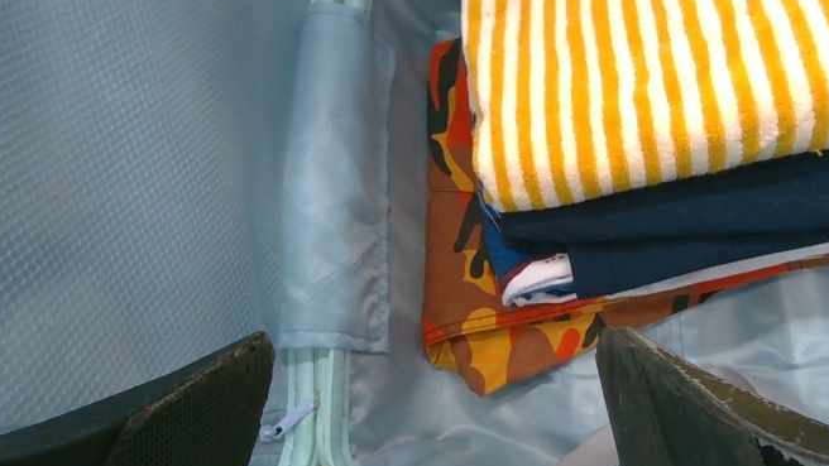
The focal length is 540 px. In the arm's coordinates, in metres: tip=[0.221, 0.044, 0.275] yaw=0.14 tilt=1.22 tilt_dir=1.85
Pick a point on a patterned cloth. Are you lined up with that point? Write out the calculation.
Patterned cloth: pixel (493, 342)
Going straight down, the gripper lands at: (587, 399)
Gap right in the image: about -0.061 m
Gap up in the image: about 0.040 m
Image right, in the arm's axes = (cos(yaw), sin(yaw)) = (cos(0.14), sin(0.14)) = (0.990, 0.140)
Image up, in the arm's axes = (-sin(yaw), cos(yaw)) = (-0.140, 0.990)
Move = gap right * image right + gap up * image up = -0.061 * (0.990, 0.140) + 0.040 * (-0.140, 0.990) = (-0.066, 0.031) m
New position = tip + move = (0.221, 0.044) + (-0.066, 0.031) = (0.155, 0.075) m
Length of the move = sqrt((-0.066)^2 + 0.031^2) = 0.073 m
Lined up (within 0.02 m)? 0.073 >= 0.02, so no
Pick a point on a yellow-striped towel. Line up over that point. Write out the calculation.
Yellow-striped towel: pixel (671, 59)
Going straight down, the gripper lands at: (587, 399)
Gap right in the image: about 0.075 m
Gap up in the image: about 0.159 m
Image right, in the arm's axes = (cos(yaw), sin(yaw)) = (cos(0.14), sin(0.14)) = (0.990, 0.140)
Image up, in the arm's axes = (-sin(yaw), cos(yaw)) = (-0.140, 0.990)
Move = gap right * image right + gap up * image up = 0.075 * (0.990, 0.140) + 0.159 * (-0.140, 0.990) = (0.052, 0.168) m
New position = tip + move = (0.221, 0.044) + (0.052, 0.168) = (0.273, 0.212) m
Length of the move = sqrt(0.052^2 + 0.168^2) = 0.176 m
Lined up to begin with (within 0.02 m)? 0.176 >= 0.02, so no
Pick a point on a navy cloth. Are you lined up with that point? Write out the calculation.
Navy cloth: pixel (637, 236)
Going straight down, the gripper lands at: (587, 399)
Gap right in the image: about 0.047 m
Gap up in the image: about 0.079 m
Image right, in the arm's axes = (cos(yaw), sin(yaw)) = (cos(0.14), sin(0.14)) = (0.990, 0.140)
Image up, in the arm's axes = (-sin(yaw), cos(yaw)) = (-0.140, 0.990)
Move = gap right * image right + gap up * image up = 0.047 * (0.990, 0.140) + 0.079 * (-0.140, 0.990) = (0.035, 0.085) m
New position = tip + move = (0.221, 0.044) + (0.035, 0.085) = (0.256, 0.129) m
Length of the move = sqrt(0.035^2 + 0.085^2) = 0.092 m
Lined up (within 0.02 m)? 0.092 >= 0.02, so no
